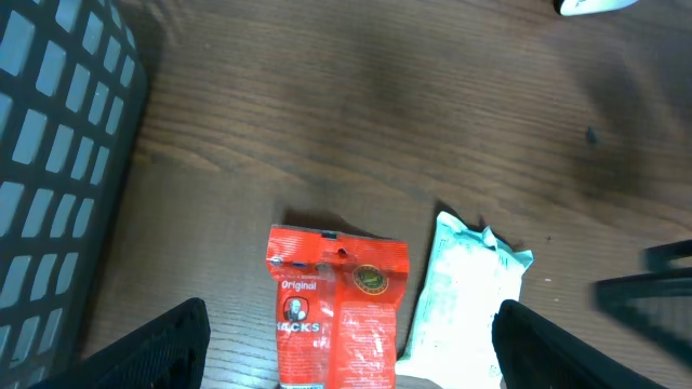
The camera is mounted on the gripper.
* **fingertip approach distance the red snack packet at (x=340, y=271):** 13.9 cm
* **the red snack packet at (x=340, y=271) offset from gripper (L/R):** 0.6 cm to the left
